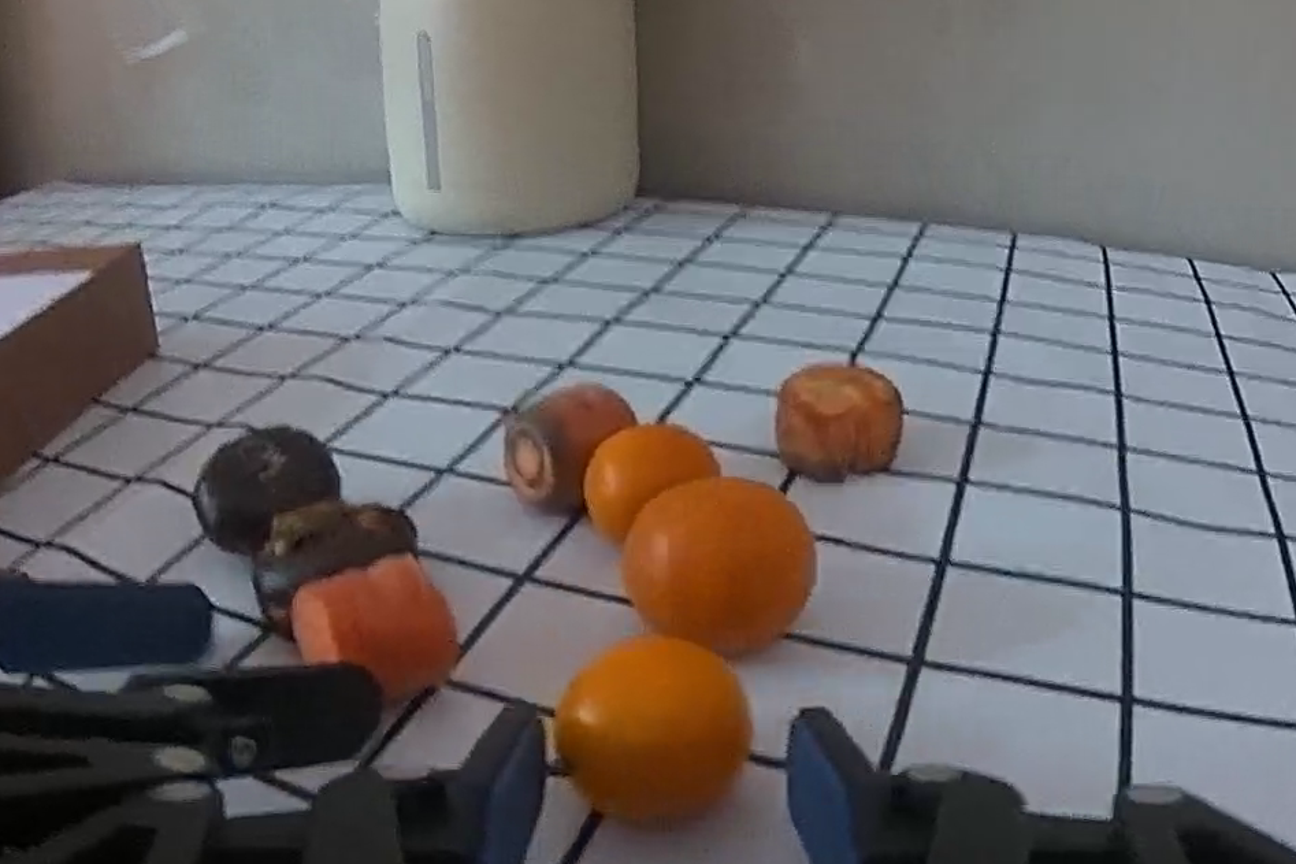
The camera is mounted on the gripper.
What's the actual width across the round orange at (656, 720)? ~3 cm
Let me know the depth of the smaller tangerine at (639, 462). ~24 cm
The smaller tangerine at (639, 462) is how far from the round orange at (656, 720)? ~10 cm
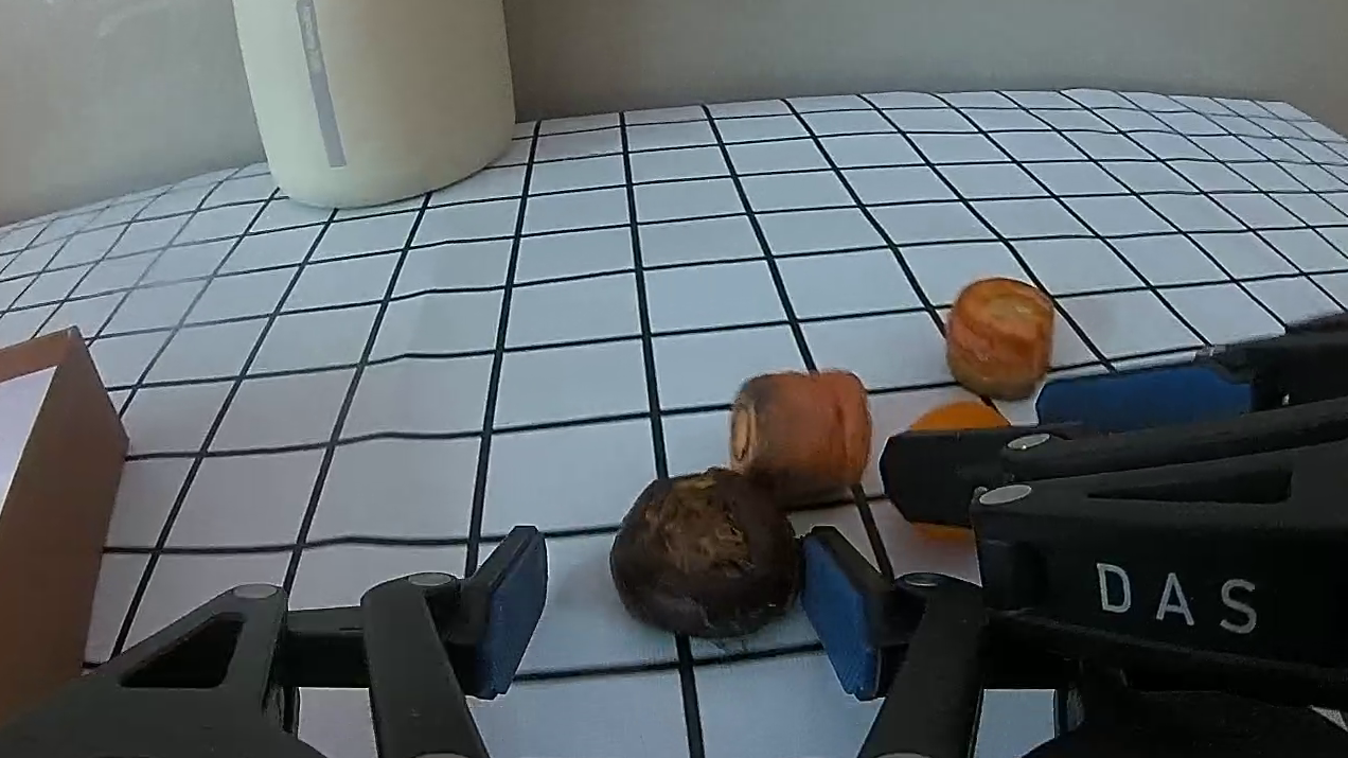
What's the actual width across the dark brown round fruit at (706, 558)? ~4 cm
Let me know the depth of the dark brown round fruit at (706, 558). ~14 cm
